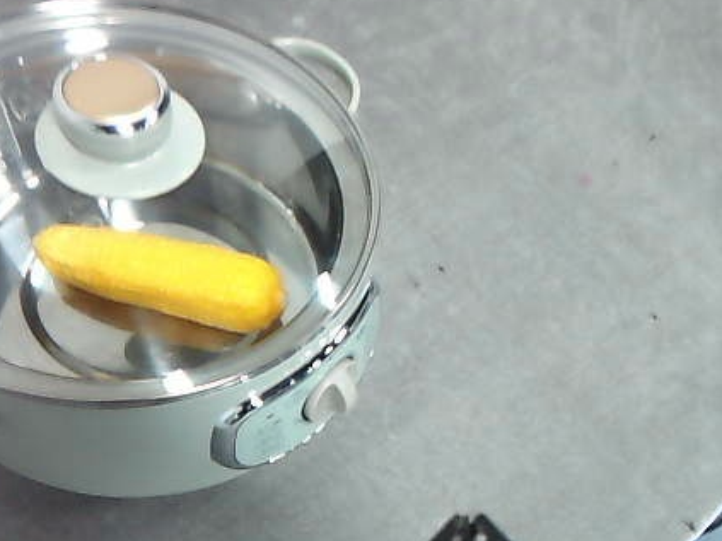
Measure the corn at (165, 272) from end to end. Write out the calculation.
Physical span ≈ 13.4 cm
Edge pixels: (34, 238), (284, 304)
Span in the image = sqrt((284 - 34)^2 + (304 - 238)^2) = 259 px
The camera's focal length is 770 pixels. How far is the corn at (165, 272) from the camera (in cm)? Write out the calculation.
Depth = focal length * physical span / span in the image = 770 * 13.4 / 259 = 39.8 cm
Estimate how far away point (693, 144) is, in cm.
67.5
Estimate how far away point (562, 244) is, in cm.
59.2
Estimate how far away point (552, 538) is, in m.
0.486
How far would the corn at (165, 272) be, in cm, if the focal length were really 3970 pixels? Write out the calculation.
Depth = focal length * physical span / span in the image = 3970 * 13.4 / 259 = 205.4 cm
